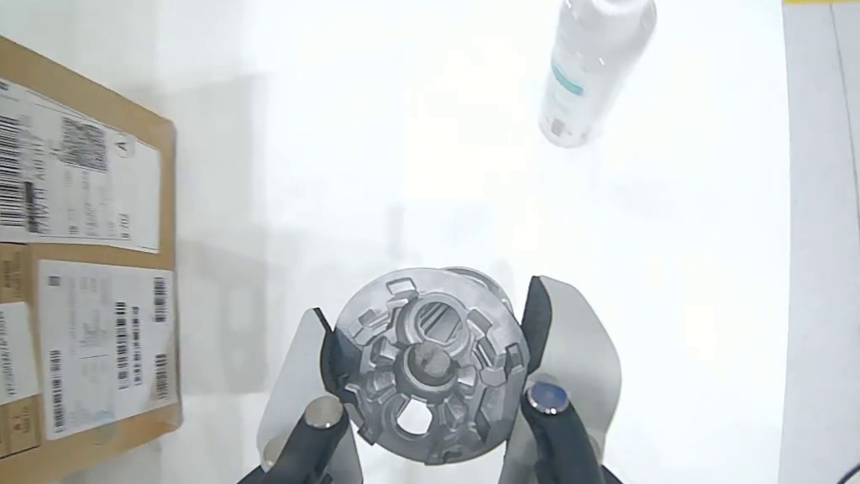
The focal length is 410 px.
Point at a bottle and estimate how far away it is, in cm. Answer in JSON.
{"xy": [609, 13], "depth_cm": 13.9}
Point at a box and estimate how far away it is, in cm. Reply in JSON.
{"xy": [49, 330], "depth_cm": 22.2}
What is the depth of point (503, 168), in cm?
26.0
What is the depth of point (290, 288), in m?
0.29
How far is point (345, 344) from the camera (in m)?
0.11
